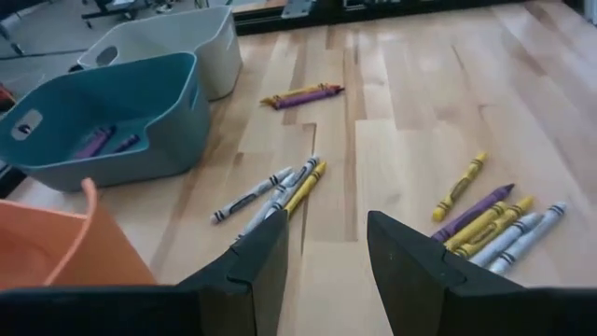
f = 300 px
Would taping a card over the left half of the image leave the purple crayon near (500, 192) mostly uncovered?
Yes
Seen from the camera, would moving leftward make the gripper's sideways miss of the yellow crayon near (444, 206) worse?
Yes
